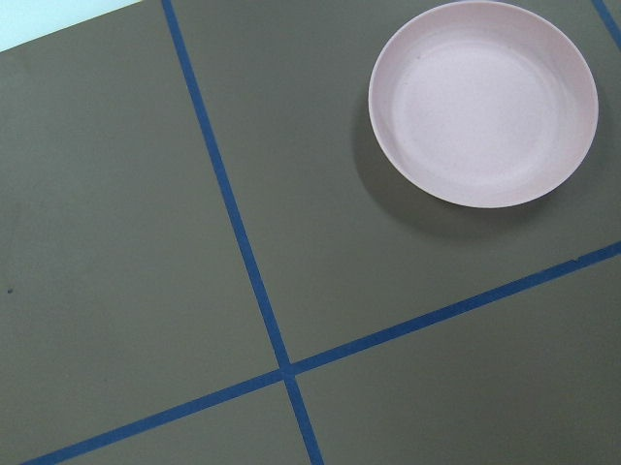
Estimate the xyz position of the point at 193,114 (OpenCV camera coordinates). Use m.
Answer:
(-0.113, -0.116, 0.437)

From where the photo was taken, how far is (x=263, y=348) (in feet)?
1.289

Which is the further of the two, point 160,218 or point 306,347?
point 160,218

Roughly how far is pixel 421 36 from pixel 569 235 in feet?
0.745

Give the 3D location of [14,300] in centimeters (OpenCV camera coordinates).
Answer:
(-27.2, 6.1, 41.2)

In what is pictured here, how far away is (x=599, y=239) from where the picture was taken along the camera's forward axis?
39.6cm

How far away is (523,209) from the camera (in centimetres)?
40.4

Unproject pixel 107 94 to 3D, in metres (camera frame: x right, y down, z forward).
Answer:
(-0.201, -0.139, 0.445)

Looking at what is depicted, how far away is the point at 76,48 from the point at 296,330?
36.0cm

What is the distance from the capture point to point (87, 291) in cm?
41.0

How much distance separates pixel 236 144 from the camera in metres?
0.429

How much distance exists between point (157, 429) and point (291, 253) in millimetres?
190

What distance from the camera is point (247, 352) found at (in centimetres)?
39.3

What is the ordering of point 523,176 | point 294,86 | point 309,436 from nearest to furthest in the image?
point 309,436 → point 523,176 → point 294,86

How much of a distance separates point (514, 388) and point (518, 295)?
78 millimetres

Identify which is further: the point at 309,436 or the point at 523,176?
the point at 523,176

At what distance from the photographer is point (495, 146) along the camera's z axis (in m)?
0.412

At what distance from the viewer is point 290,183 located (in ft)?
1.375

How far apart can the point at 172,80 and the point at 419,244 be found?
287 mm

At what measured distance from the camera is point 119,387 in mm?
393

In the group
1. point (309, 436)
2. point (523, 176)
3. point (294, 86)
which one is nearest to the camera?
point (309, 436)

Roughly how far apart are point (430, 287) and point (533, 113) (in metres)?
0.188

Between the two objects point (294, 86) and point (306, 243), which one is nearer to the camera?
point (306, 243)
